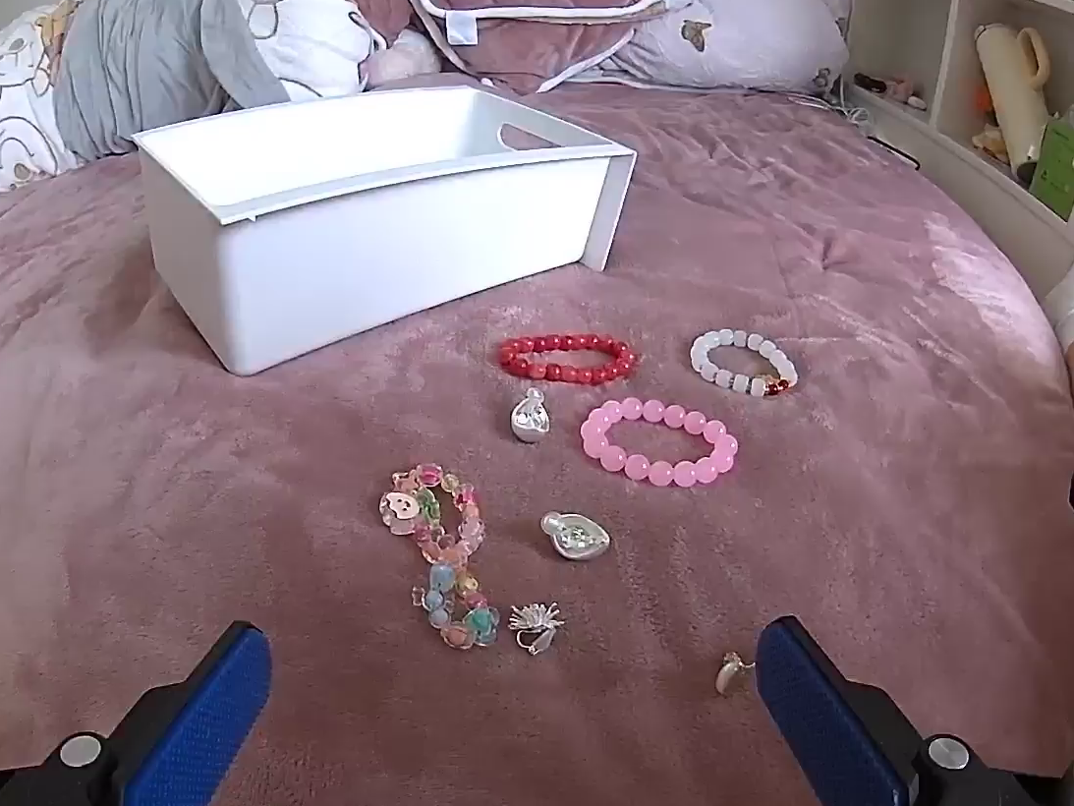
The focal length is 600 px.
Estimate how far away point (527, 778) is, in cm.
17.4
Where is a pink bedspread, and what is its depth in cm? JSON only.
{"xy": [8, 504], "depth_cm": 21.0}
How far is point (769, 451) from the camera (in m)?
0.290
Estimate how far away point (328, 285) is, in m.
0.292
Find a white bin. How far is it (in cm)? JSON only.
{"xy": [303, 224], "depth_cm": 25.5}
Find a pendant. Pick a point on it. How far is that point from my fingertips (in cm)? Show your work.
Where the fingertips would meet: at (507, 615), depth ≈ 13.1 cm
Pendant: at (576, 535), depth ≈ 24.6 cm
Ahead = object depth − fingertip depth = 24.6 − 13.1 = 11.5 cm
Right of the fingertips ≈ 2.8 cm
Down from the fingertips ≈ -0.3 cm
Distance = √(ahead² + right² + down²) = √(11.5² + 2.8² + (-0.3)²) = 11.8 cm
